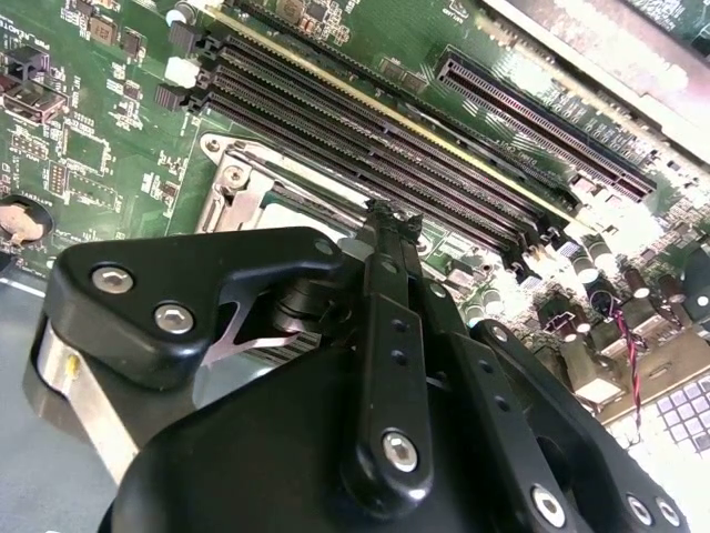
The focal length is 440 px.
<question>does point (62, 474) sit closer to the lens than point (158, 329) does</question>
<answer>No.</answer>
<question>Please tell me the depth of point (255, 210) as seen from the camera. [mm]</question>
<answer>177 mm.</answer>
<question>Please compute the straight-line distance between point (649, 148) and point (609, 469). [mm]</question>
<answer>122 mm.</answer>
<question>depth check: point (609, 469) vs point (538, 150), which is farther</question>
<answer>Point (538, 150).</answer>
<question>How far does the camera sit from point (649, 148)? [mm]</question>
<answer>155 mm.</answer>
